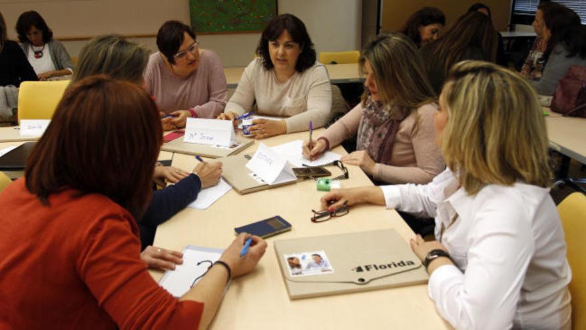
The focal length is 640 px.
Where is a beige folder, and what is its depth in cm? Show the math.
Position in the image: (351, 264)
Endpoints: (281, 267), (419, 261)
Apparent size = sqrt((419 - 281)^2 + (267 - 261)^2) = 138 px
Real size: about 35.2 cm
Depth = focal length * real size / apparent size = 640 * 35.2 / 138 = 163.2 cm
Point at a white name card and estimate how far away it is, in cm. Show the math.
Position in the image: (209, 132)
Endpoints: (185, 129), (235, 135)
Apparent size = sqrt((235 - 185)^2 + (135 - 129)^2) = 50 px
Real size: about 19.8 cm
Depth = focal length * real size / apparent size = 640 * 19.8 / 50 = 253.4 cm
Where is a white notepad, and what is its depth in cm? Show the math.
Position in the image: (189, 269)
Endpoints: (166, 290), (212, 248)
Apparent size = sqrt((212 - 166)^2 + (290 - 248)^2) = 62 px
Real size: about 16.0 cm
Depth = focal length * real size / apparent size = 640 * 16.0 / 62 = 165.2 cm
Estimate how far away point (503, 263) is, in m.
1.400
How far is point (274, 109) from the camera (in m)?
2.935
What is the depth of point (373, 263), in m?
1.622
